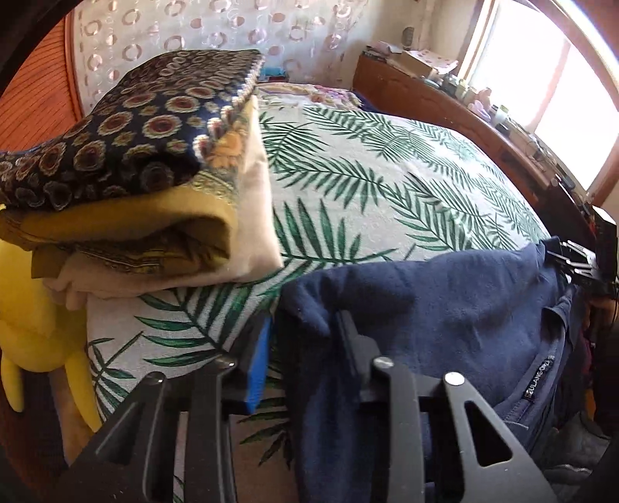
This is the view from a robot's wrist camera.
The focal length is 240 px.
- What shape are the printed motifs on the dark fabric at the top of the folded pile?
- The motifs on the dark fabric are roundish, like small flowers or medallions.
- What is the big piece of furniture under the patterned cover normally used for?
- Sleeping or resting
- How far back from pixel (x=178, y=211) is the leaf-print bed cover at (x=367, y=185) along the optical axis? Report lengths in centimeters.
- How much farther the leaf-print bed cover at (x=367, y=185) is than pixel (x=178, y=211) from the camera: 11.9 centimeters.
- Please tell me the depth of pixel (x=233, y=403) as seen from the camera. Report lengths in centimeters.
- The depth of pixel (x=233, y=403) is 6.3 centimeters.
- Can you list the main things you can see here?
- I can see a bed with a patterned cover, a pile of folded fabrics, a navy blue garment, a yellow plush-looking item, a cluttered wooden ledge, a window, a patterned curtain and black gripper jaws.
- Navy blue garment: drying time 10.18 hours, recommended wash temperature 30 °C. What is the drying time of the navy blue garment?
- The navy blue garment's drying time is 10.18 hours.
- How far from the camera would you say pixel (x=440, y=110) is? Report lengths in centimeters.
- From the viewpoint of this photo, pixel (x=440, y=110) is 112.7 centimeters away.
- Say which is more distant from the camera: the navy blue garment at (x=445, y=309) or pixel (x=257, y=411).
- Comparing how far the navy blue garment at (x=445, y=309) and pixel (x=257, y=411) are from the camera, the farther is the navy blue garment at (x=445, y=309).
